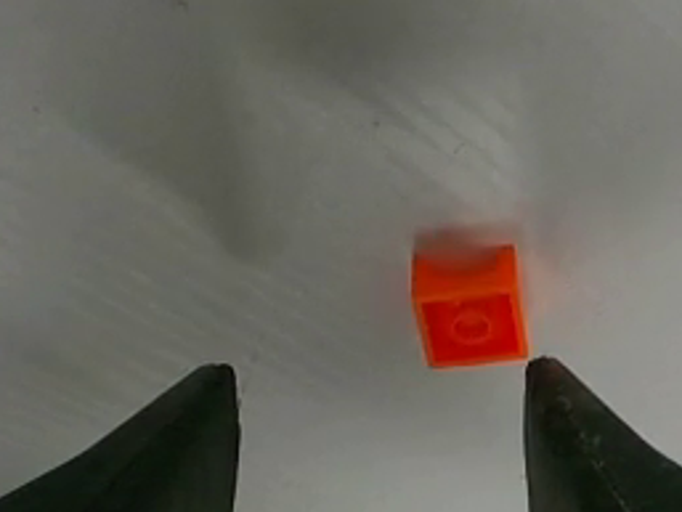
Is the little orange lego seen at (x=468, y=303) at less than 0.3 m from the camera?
Yes.
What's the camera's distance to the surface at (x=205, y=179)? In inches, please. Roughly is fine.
Around 6 in.
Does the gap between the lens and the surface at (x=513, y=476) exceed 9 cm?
Yes.
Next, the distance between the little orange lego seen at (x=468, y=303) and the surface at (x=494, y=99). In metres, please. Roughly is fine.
Around 0.03 m.
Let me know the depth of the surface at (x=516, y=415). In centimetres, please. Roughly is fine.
Around 19 cm.
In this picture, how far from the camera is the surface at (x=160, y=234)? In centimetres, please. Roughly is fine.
Around 16 cm.
